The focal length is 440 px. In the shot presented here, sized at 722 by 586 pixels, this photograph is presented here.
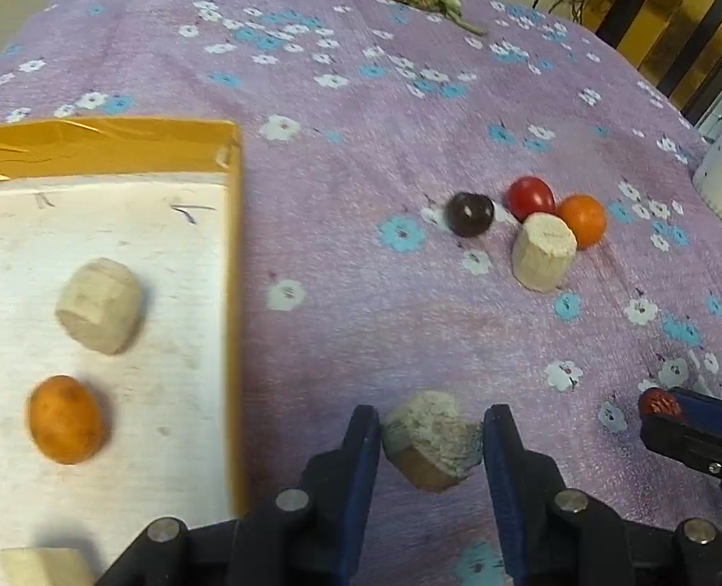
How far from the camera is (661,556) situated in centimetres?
5.4

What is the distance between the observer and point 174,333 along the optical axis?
0.569 ft

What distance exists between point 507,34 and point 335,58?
28.9 cm

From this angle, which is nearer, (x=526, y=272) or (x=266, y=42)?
(x=526, y=272)

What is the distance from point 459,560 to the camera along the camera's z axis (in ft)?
0.462

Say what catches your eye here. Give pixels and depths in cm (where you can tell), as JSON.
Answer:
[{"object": "purple flowered tablecloth", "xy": [366, 157], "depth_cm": 25.8}, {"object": "yellow-walled tray", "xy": [235, 312]}, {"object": "pale rough chunk", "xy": [433, 440], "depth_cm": 10.1}]

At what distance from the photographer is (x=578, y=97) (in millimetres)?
411

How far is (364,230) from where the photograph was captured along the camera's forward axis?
0.226 metres

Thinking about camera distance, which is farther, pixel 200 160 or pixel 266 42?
pixel 266 42

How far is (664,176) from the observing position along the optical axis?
357mm

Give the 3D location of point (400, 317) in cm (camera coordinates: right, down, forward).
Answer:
(1.8, 1.1, 20.0)

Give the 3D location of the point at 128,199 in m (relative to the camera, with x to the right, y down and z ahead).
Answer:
(-0.126, -0.050, 0.206)

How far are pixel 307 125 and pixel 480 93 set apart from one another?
0.170m

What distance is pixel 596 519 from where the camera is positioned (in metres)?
0.064

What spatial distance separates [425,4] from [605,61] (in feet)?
1.020

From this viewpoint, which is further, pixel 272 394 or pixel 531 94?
pixel 531 94

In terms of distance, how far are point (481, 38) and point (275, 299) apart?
0.428 m

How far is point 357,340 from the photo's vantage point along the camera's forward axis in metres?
0.190
